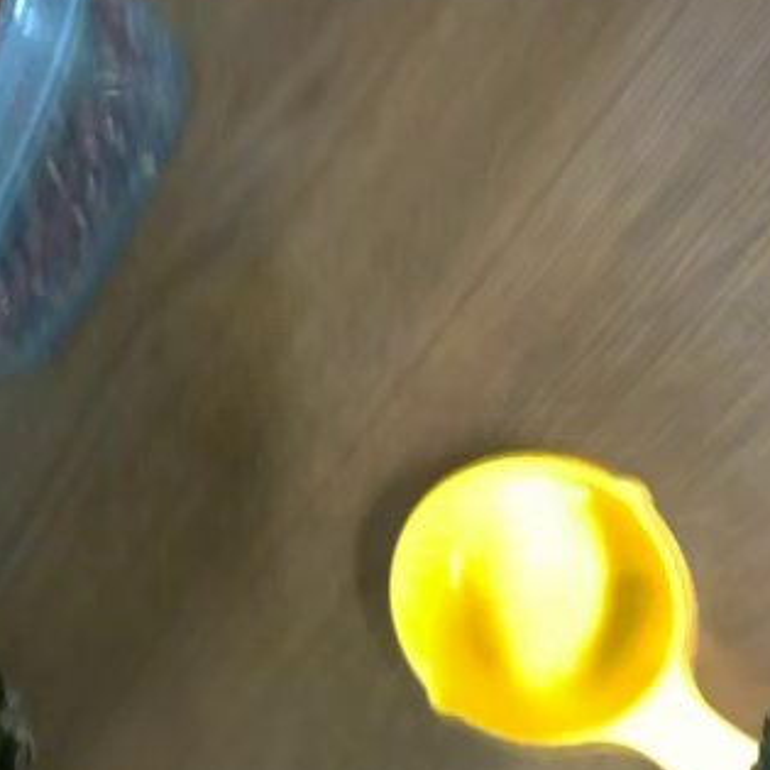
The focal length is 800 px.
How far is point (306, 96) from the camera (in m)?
0.236
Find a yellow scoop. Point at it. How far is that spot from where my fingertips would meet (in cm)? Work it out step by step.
Where the fingertips would meet: pixel (397, 713), depth ≈ 9.5 cm
Yellow scoop: pixel (539, 573), depth ≈ 20.2 cm
Ahead = object depth - fingertip depth = 20.2 - 9.5 = 10.7 cm
Right of the fingertips ≈ 3.6 cm
Down from the fingertips ≈ 0.4 cm
Straight-line distance = √(ahead² + right² + down²) = √(10.7² + 3.6² + 0.4²) = 11.3 cm
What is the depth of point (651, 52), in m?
0.195
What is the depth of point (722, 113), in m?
0.188
